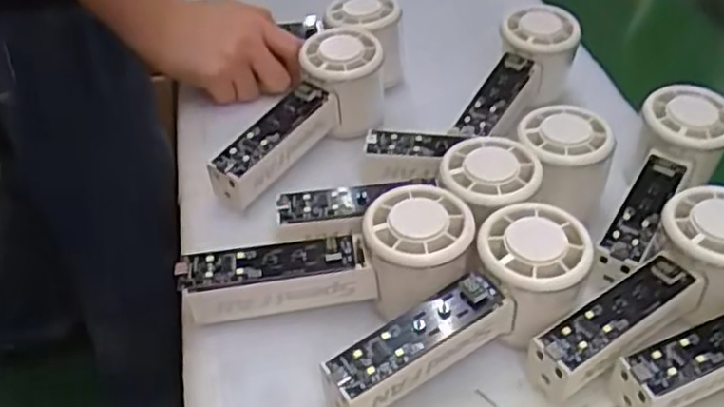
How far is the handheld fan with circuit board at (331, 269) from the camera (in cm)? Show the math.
Endpoints: (192, 319), (475, 227)
Physical span ≈ 15.9 cm
Apparent span = √((475 - 192)² + (319 - 227)²) = 298 px
Focal length ≈ 730 px
Depth = focal length · physical span / apparent span = 730 · 15.9 / 298 = 38.9 cm
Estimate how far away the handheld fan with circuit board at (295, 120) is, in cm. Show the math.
Endpoints: (374, 35), (236, 209)
Physical span ≈ 14.8 cm
Apparent span = √((374 - 236)² + (209 - 35)²) = 222 px
Depth = focal length · physical span / apparent span = 730 · 14.8 / 222 = 48.7 cm
